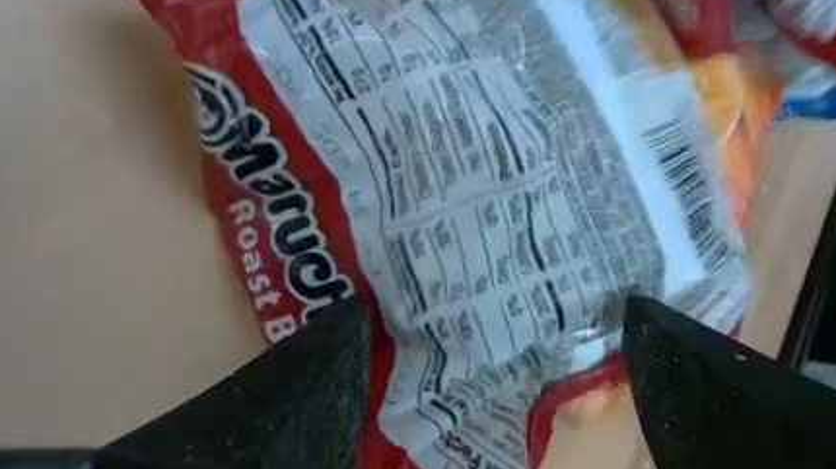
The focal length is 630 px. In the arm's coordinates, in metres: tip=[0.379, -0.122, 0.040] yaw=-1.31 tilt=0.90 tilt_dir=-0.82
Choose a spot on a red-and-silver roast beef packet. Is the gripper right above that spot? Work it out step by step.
Red-and-silver roast beef packet: at (471, 185)
Going straight down, the gripper lands at: (495, 320)
Offset right in the picture ~ -0.012 m
Offset up in the picture ~ 0.023 m
Picture right, in the arm's axes = (cos(yaw), sin(yaw)) = (cos(-1.31), sin(-1.31)) = (0.258, -0.966)
Picture up, in the arm's axes = (-sin(yaw), cos(yaw)) = (0.966, 0.258)
Move = offset right * picture right + offset up * picture up = -0.012 * (0.258, -0.966) + 0.023 * (0.966, 0.258) = (0.019, 0.018) m
Target = tip + move = (0.379, -0.122) + (0.019, 0.018) = (0.398, -0.104) m
Distance to move = sqrt(0.019**2 + 0.018**2) = 0.026 m
Lined up (within 0.02 m)? 0.026 >= 0.02, so no
